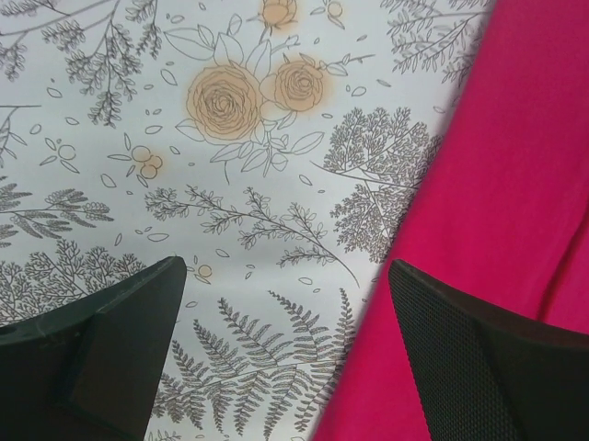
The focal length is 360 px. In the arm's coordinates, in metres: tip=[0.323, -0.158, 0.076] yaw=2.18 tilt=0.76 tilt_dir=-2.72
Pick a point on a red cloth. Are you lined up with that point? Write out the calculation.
Red cloth: pixel (493, 225)
Going straight down, the gripper lands at: (267, 241)
Gap right in the picture ≈ 0.137 m
Gap up in the picture ≈ 0.008 m
Picture right, in the arm's axes = (cos(yaw), sin(yaw)) = (cos(2.18), sin(2.18)) = (-0.572, 0.820)
Picture up, in the arm's axes = (-sin(yaw), cos(yaw)) = (-0.820, -0.572)
Move = gap right × picture right + gap up × picture up = 0.137 × (-0.572, 0.820) + 0.008 × (-0.820, -0.572) = (-0.085, 0.108) m
New position = tip + move = (0.323, -0.158) + (-0.085, 0.108) = (0.238, -0.050) m
Length of the move = √((-0.085)² + 0.108²) = 0.137 m
Lined up (within 0.02 m)? 0.137 ≥ 0.02, so no
